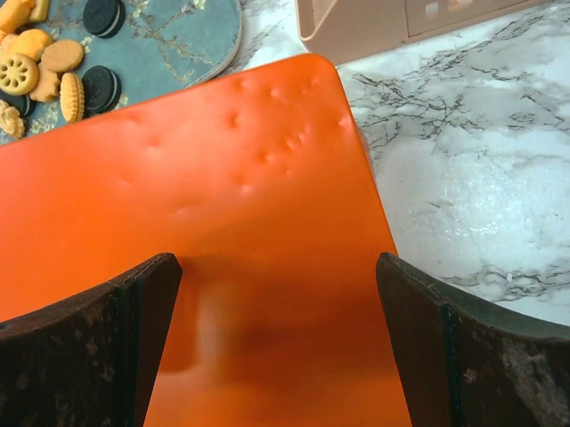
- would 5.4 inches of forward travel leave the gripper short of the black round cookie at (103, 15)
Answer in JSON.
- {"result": true}
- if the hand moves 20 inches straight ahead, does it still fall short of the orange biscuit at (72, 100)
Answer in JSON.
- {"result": false}
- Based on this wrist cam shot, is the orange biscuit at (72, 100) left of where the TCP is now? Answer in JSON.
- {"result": true}
